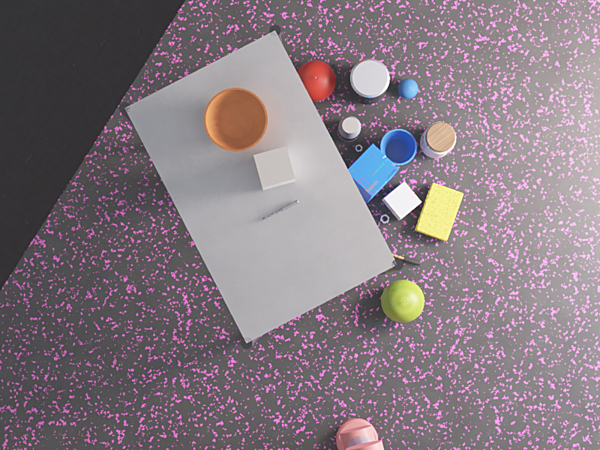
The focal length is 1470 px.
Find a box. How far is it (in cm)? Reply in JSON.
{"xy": [372, 172], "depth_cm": 265.7}
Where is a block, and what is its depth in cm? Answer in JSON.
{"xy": [274, 168], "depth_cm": 220.9}
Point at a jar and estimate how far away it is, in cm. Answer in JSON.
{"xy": [437, 139], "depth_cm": 275.6}
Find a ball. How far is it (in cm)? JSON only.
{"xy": [407, 88], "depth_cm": 283.3}
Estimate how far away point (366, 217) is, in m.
2.257
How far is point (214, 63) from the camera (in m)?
2.268
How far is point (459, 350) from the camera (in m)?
2.848
